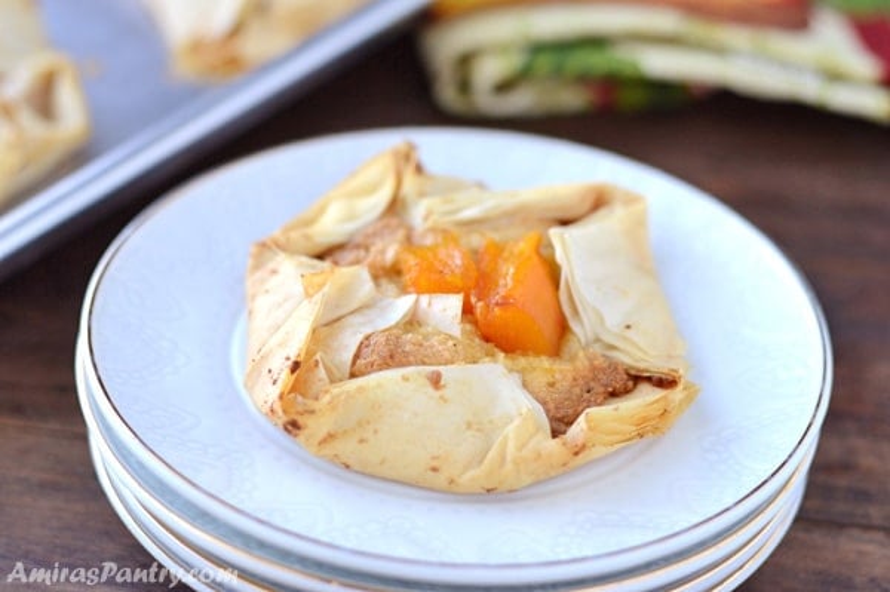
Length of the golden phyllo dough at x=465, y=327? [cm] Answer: It's 10.5 centimetres long.
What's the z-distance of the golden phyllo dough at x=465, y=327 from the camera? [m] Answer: Roughly 0.449 metres.
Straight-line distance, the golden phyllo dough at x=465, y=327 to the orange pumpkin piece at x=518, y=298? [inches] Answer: Looks like 0.6 inches.
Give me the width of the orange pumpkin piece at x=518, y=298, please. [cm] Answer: Roughly 2.1 centimetres.
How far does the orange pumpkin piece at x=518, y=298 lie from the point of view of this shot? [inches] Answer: 17.7 inches from the camera.
